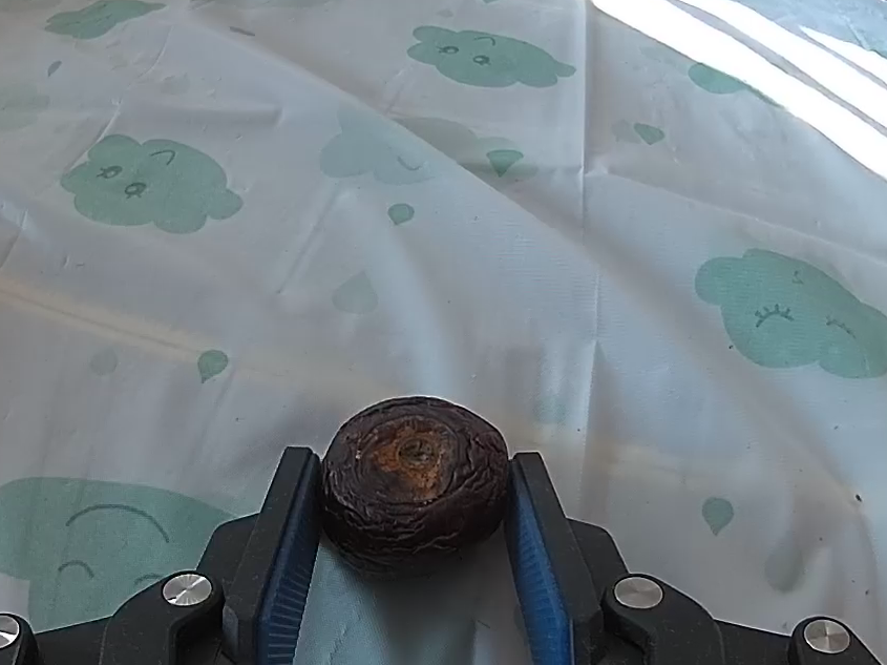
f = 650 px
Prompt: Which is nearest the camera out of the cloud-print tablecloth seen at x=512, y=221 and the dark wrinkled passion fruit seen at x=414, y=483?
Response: the dark wrinkled passion fruit

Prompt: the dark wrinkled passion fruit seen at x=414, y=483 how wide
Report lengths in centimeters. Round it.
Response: 3 cm or so.

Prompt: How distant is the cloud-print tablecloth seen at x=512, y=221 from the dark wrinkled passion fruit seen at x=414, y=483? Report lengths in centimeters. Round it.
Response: I'd say 9 cm.

